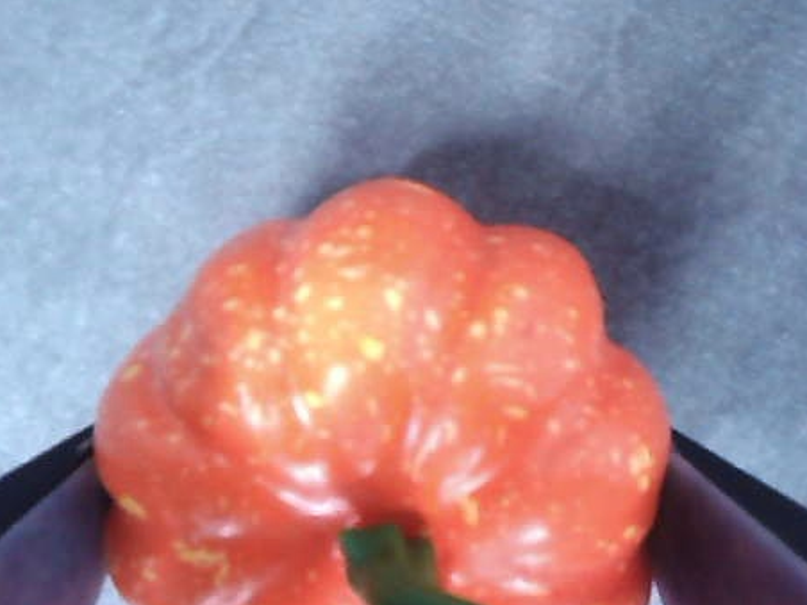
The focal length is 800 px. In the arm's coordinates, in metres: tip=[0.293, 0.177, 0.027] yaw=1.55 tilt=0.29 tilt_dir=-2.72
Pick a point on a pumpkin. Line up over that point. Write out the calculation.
Pumpkin: pixel (384, 372)
Going straight down, the gripper lands at: (379, 434)
Gap right in the image: about 0.006 m
Gap up in the image: about 0.019 m
Image right, in the arm's axes = (cos(yaw), sin(yaw)) = (cos(1.55), sin(1.55)) = (0.021, 1.000)
Image up, in the arm's axes = (-sin(yaw), cos(yaw)) = (-1.000, 0.021)
Move = gap right * image right + gap up * image up = 0.006 * (0.021, 1.000) + 0.019 * (-1.000, 0.021) = (-0.019, 0.006) m
New position = tip + move = (0.293, 0.177) + (-0.019, 0.006) = (0.274, 0.183) m
Length of the move = sqrt((-0.019)^2 + 0.006^2) = 0.01992 m
Lined up before moving (within 0.02 m)? 0.01992 < 0.02, so yes
